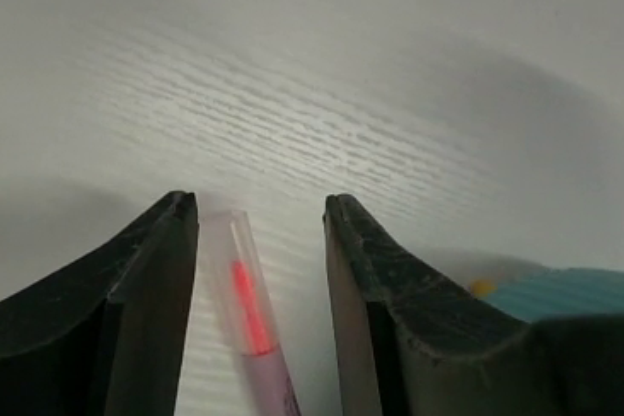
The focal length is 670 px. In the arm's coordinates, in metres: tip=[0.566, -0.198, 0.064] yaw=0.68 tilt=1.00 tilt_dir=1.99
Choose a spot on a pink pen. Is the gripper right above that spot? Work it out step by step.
Pink pen: pixel (229, 251)
Where the gripper would land: (209, 198)
Offset right in the image ≈ 0.006 m
Offset up in the image ≈ -0.015 m
Image right, in the arm's axes = (cos(yaw), sin(yaw)) = (cos(0.68), sin(0.68)) = (0.778, 0.629)
Image up, in the arm's axes = (-sin(yaw), cos(yaw)) = (-0.629, 0.778)
Move = offset right * image right + offset up * image up = 0.006 * (0.778, 0.629) + (-0.015) * (-0.629, 0.778) = (0.014, -0.008) m
Goal = tip + move = (0.566, -0.198) + (0.014, -0.008) = (0.580, -0.206) m
Length of the move = sqrt(0.014^2 + (-0.008)^2) = 0.016 m
Lined up (within 0.02 m)? 0.016 < 0.02, so yes
